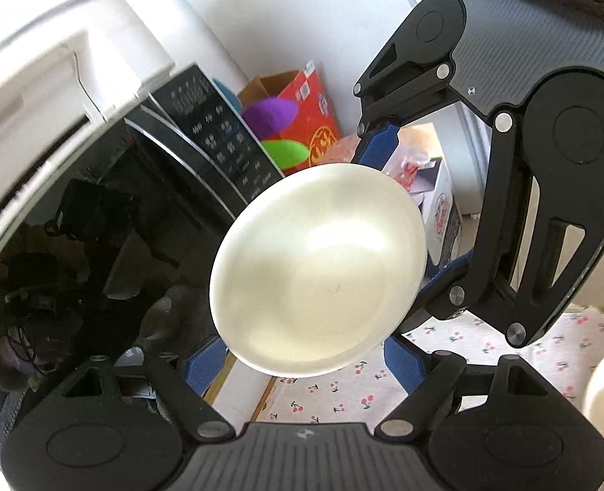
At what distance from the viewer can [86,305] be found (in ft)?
0.824

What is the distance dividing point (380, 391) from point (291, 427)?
290 millimetres

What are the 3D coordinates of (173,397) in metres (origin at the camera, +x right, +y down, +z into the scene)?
(-0.034, 0.040, 0.071)

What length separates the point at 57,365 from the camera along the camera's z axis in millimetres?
215

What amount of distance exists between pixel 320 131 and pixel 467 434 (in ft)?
2.312

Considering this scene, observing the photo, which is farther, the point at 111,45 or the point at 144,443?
the point at 111,45

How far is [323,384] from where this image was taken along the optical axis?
1.154ft

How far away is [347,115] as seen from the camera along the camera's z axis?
0.767m

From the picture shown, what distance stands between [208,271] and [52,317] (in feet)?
0.637

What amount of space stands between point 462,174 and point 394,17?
446 millimetres

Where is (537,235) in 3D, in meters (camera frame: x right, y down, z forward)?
(0.068, -0.004, 0.072)

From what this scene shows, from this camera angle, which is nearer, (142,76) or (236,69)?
(142,76)

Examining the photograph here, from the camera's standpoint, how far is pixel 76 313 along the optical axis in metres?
0.241

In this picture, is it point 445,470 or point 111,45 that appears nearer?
point 445,470

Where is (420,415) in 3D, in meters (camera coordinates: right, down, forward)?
(0.028, 0.039, 0.061)

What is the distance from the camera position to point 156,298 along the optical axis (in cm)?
31.2

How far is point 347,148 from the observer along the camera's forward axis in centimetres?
64.9

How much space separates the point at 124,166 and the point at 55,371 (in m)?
0.223

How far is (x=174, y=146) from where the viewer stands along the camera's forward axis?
0.327 metres

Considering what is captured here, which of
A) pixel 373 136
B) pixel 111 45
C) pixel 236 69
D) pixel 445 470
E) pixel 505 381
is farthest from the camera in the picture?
pixel 236 69

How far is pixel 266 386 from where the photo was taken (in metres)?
0.389

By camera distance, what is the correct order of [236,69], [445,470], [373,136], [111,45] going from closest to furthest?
[445,470] < [373,136] < [111,45] < [236,69]

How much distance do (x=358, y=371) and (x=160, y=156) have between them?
1.104ft
